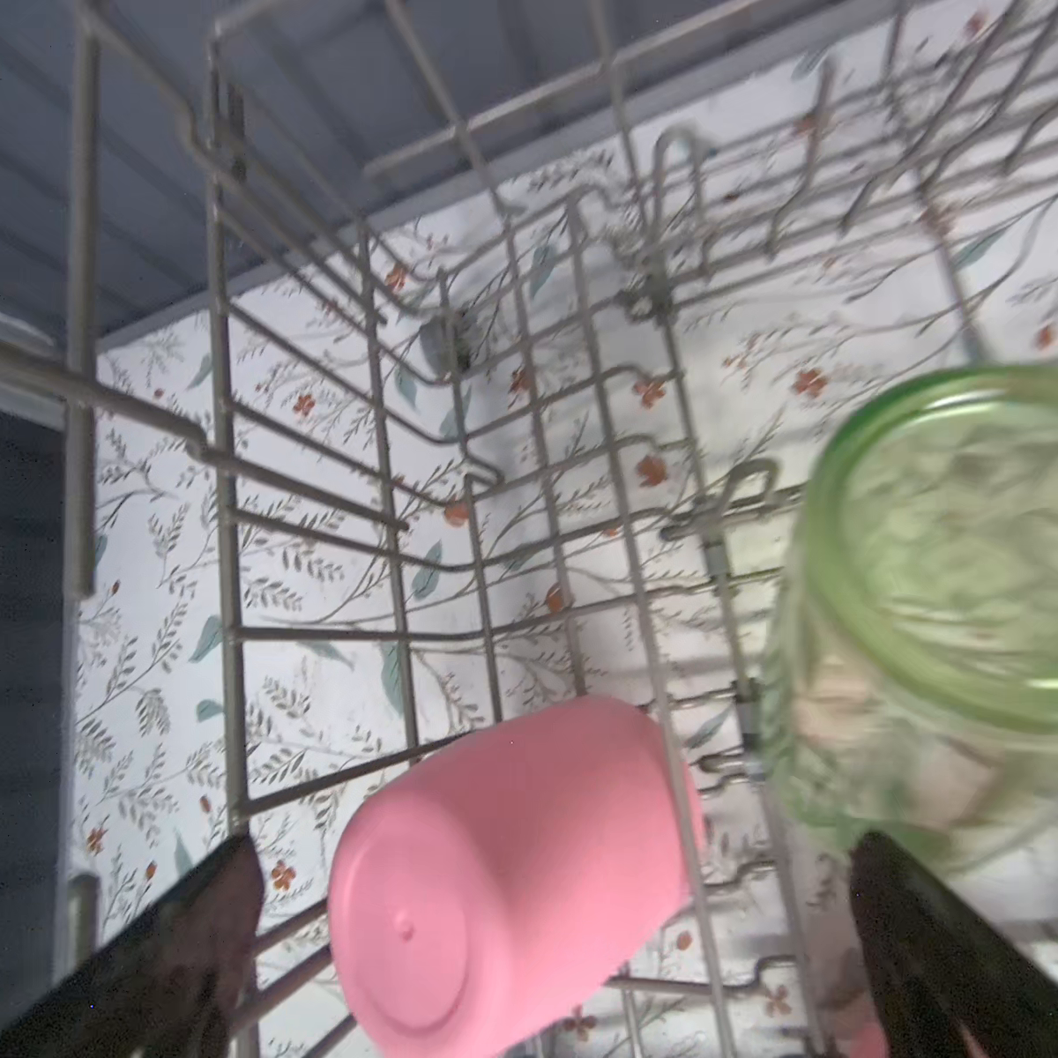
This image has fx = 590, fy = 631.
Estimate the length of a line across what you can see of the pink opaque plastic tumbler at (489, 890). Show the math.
Real span: about 10.1 cm
Edges: (338, 975), (670, 789)
Span in pixels = sqrt((670 - 338)^2 + (975 - 789)^2) = 381 px
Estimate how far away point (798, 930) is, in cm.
23.6
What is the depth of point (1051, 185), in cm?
25.7
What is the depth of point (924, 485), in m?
0.099
